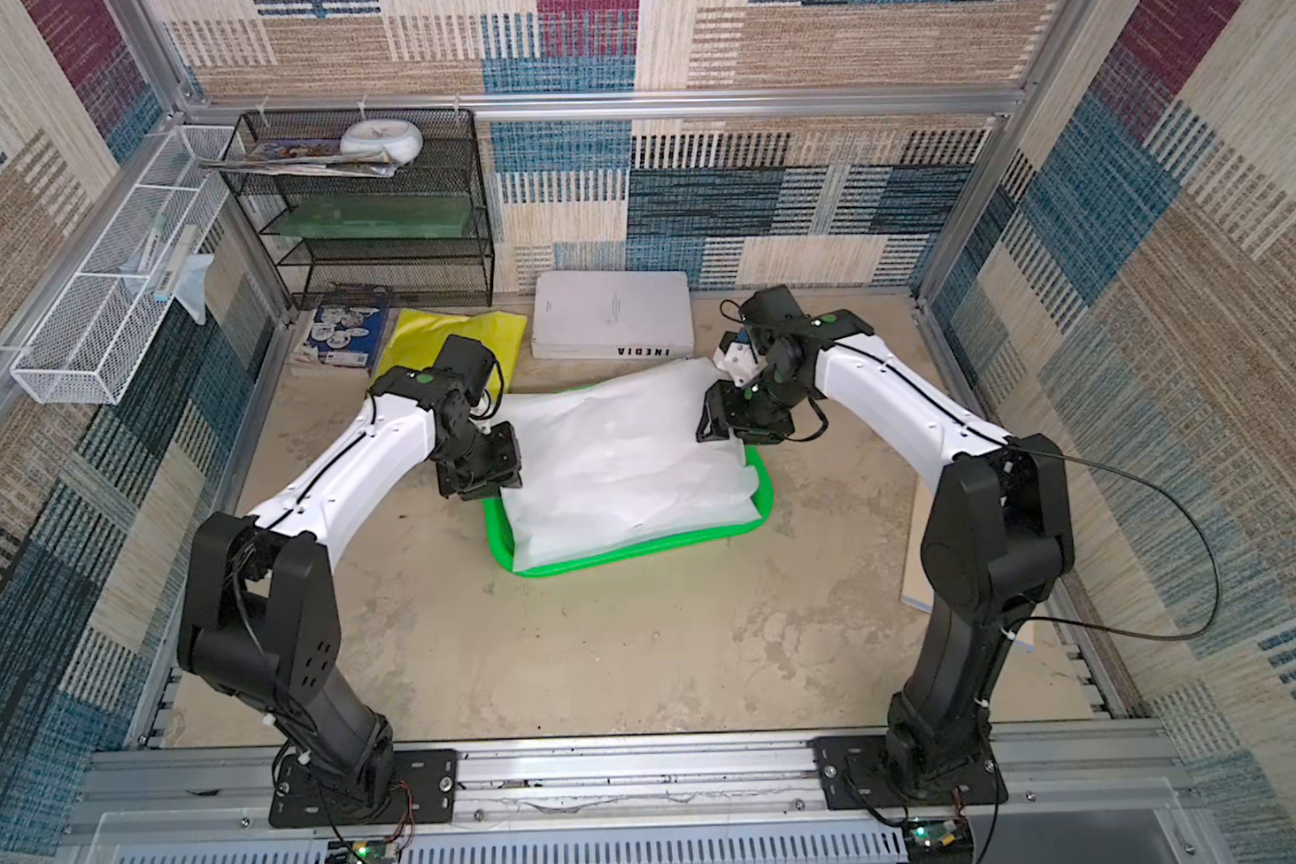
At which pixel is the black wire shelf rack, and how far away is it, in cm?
(376, 207), 108.7 cm
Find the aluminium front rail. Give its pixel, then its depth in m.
(660, 805), 0.739 m
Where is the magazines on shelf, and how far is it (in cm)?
(307, 154), 94.4 cm
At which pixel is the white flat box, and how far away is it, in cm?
(582, 314), 115.4 cm
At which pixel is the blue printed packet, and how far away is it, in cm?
(346, 336), 113.9 cm
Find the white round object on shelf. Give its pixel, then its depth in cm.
(400, 141), 90.1 cm
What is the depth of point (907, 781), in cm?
68.2
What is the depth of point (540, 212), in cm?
113.2
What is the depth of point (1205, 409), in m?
0.712
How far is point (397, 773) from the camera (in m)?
0.750
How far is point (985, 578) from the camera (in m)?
0.502
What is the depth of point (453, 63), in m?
0.924
